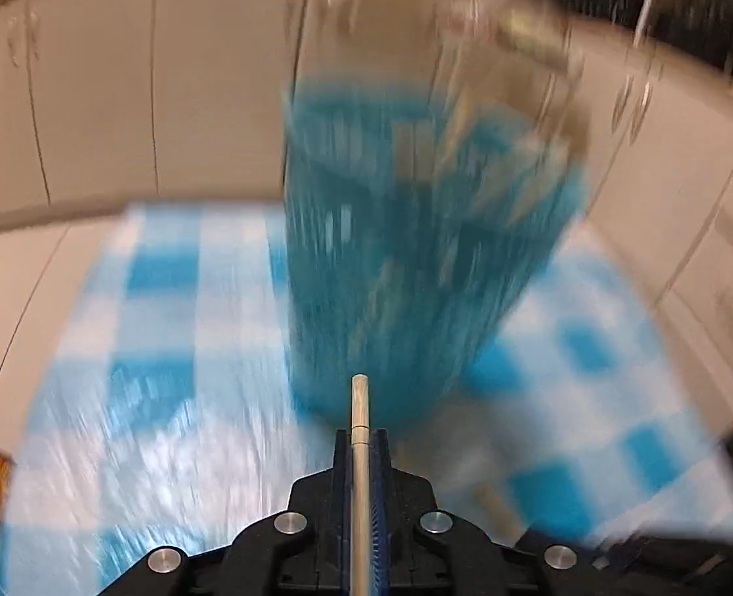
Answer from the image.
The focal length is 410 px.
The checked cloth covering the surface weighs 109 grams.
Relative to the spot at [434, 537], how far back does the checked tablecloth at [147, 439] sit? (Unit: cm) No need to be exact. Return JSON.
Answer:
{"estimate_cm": 12}
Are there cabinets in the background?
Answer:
Yes, there are.
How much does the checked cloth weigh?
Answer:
109 grams
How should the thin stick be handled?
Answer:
Grip it gently so it doesn't snap.
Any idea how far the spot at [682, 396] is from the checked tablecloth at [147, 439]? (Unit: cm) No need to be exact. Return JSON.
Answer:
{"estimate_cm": 44}
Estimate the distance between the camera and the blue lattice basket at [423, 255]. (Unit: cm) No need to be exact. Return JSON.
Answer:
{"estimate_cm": 13}
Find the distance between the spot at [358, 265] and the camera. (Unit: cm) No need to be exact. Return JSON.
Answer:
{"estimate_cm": 14}
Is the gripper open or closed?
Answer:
The gripper is closed around a thin, pale stick.
